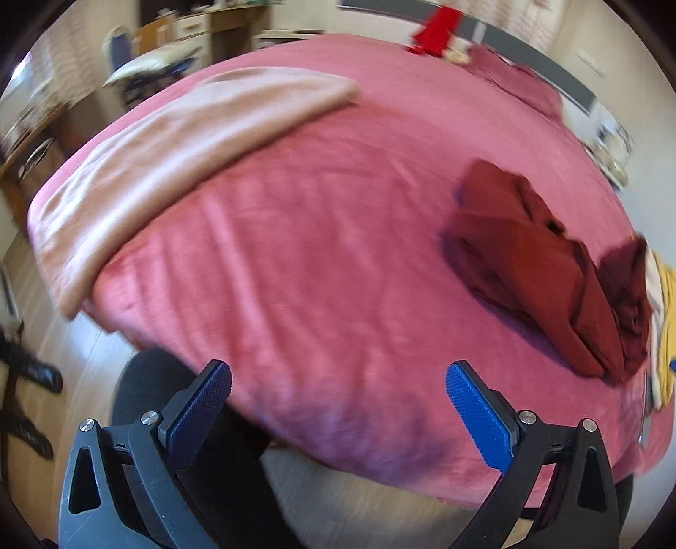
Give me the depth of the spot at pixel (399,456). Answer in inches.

6.1

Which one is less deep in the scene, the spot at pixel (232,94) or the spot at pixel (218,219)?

spot at pixel (218,219)

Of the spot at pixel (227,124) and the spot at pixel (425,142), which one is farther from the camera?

spot at pixel (425,142)

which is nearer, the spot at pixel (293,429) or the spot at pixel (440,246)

spot at pixel (293,429)

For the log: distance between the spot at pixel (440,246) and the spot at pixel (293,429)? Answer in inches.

8.1

